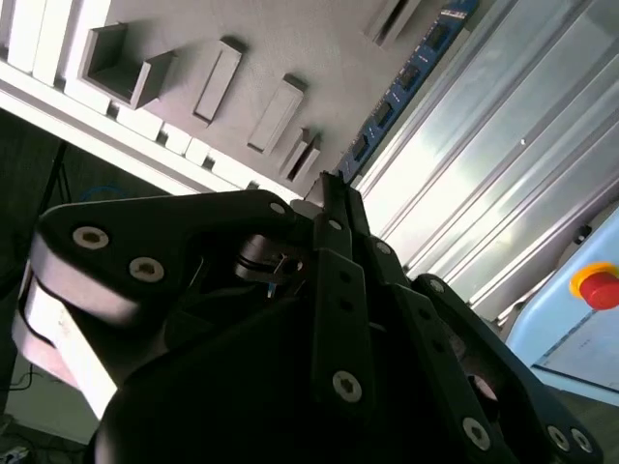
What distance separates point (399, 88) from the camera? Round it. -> approx. 6 in
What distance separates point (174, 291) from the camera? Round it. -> approx. 3 in
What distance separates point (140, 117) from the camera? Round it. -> approx. 11 in
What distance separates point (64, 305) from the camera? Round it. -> approx. 3 in
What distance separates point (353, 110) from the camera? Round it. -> approx. 11 in
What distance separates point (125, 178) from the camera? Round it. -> approx. 48 in
